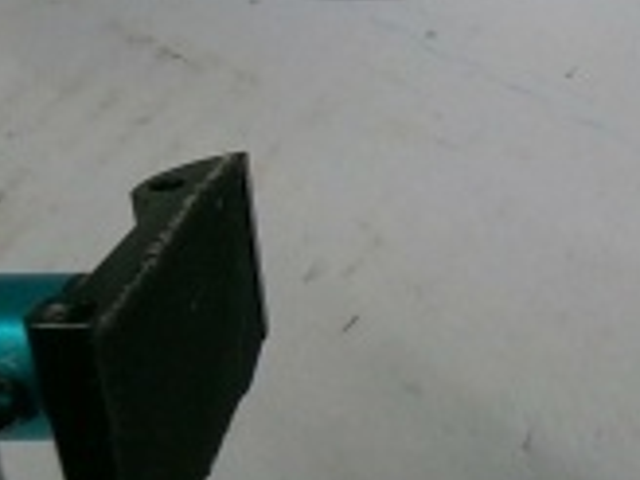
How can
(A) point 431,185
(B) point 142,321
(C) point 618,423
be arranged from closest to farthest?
(B) point 142,321 < (C) point 618,423 < (A) point 431,185

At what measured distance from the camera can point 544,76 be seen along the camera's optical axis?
206 mm

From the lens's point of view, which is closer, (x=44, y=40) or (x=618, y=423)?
(x=618, y=423)

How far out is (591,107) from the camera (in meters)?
0.20

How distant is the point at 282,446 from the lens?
15.6cm

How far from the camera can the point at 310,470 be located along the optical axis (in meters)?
0.15

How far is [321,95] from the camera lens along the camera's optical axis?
210 mm

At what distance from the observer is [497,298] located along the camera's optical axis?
16.9 cm

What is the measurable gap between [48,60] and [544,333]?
0.14 meters

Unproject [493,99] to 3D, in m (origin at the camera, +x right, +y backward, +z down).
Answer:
(0.042, -0.203, -0.034)

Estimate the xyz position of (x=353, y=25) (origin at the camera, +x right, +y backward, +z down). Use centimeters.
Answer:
(0.9, -22.5, -5.6)

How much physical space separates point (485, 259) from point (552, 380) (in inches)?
1.21

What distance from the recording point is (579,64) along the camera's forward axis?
207 millimetres

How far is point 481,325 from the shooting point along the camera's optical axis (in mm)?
165

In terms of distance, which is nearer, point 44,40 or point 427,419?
point 427,419

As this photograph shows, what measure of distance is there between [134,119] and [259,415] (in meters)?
0.09

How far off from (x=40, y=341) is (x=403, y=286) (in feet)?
0.34

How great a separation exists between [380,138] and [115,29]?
0.08 metres

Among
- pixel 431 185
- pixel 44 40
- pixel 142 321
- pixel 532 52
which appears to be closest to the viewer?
pixel 142 321

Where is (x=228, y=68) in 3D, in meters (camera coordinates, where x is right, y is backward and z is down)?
(-0.022, -0.219, -0.043)

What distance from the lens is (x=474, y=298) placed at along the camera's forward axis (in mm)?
169

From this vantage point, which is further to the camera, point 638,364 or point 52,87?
point 52,87

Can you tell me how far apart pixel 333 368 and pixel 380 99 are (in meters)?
0.07
